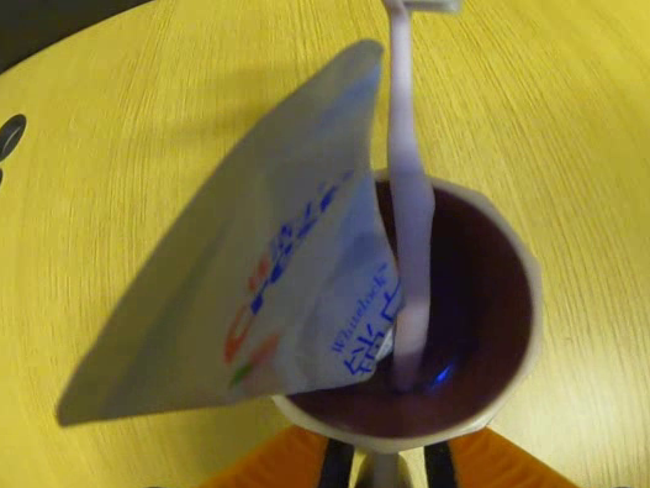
In this photo, does the wooden desktop at (616, 104) lie less than 40 centimetres from the point the shot was taken from? Write 1 for yes and 0 for no.
=> 1
Which sits further from the lens, the spot at (99, 145) or the spot at (602, 116)?
=> the spot at (99, 145)
Can you tell how far the spot at (495, 445) is from the camera in cm? No need to be exact. Don't use digits.
=> ten centimetres
